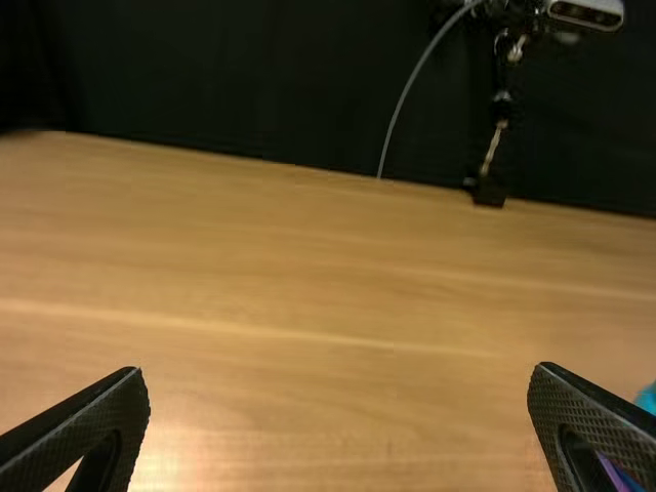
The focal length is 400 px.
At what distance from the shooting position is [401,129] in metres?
0.687

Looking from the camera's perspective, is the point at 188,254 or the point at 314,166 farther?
the point at 314,166

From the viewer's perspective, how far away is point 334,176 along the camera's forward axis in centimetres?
59.8

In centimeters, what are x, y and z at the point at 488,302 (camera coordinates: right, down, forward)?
(15.2, 5.7, 38.9)

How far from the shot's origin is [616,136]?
711mm

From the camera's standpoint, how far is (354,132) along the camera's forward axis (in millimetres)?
689

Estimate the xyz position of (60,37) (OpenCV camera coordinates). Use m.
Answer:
(-0.408, -0.311, 0.598)

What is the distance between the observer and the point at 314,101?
66.2cm

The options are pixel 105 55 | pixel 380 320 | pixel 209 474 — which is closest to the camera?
pixel 209 474

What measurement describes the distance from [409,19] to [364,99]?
0.133 m

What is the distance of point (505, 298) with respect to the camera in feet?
1.309

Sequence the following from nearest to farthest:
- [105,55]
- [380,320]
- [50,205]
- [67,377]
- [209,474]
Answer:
[209,474] → [67,377] → [380,320] → [50,205] → [105,55]

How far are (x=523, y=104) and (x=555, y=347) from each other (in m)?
0.493

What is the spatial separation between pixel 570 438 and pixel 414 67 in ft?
2.146

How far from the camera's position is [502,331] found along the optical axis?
0.355 meters

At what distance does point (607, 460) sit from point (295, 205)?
454mm

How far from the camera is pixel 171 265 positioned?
0.356 m

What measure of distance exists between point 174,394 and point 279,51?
543 mm

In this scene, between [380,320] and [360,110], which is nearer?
[380,320]

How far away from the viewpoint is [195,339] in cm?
28.9

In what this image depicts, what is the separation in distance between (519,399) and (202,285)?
264mm

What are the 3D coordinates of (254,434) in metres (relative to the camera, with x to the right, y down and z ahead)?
(-0.045, 0.112, 0.235)
